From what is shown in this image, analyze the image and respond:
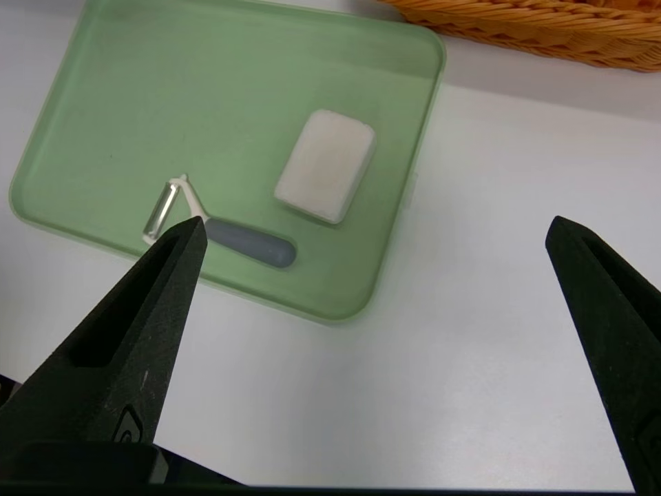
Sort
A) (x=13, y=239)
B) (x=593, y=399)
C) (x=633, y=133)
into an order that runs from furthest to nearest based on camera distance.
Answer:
(x=13, y=239), (x=633, y=133), (x=593, y=399)

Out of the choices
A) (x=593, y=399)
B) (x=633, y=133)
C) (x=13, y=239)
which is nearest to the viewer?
(x=593, y=399)

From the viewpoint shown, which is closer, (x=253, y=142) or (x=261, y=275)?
(x=261, y=275)

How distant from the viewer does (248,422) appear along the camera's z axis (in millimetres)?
363

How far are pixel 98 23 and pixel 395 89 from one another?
333mm

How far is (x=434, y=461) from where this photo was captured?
0.33 metres

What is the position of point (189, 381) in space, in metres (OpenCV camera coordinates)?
(-0.120, 0.113, 0.380)

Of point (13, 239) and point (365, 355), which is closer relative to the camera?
point (365, 355)

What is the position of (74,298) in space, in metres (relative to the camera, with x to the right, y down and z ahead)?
(-0.240, 0.048, 0.420)

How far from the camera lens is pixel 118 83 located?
1.502 ft

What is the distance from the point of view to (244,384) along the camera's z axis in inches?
14.57

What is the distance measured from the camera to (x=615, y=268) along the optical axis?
9.1cm

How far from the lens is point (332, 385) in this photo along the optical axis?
0.35 metres

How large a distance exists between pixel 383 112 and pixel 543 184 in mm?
146

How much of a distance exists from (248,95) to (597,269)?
15.24 inches

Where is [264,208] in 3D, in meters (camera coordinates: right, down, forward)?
(-0.058, -0.035, 0.397)

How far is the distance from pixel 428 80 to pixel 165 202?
0.857 feet

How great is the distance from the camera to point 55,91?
469 mm

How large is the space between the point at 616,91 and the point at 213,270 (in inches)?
14.43

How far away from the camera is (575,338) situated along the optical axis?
0.33 metres

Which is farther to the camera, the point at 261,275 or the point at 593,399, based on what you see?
the point at 261,275

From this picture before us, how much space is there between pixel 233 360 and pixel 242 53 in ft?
0.95

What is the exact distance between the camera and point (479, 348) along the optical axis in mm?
339
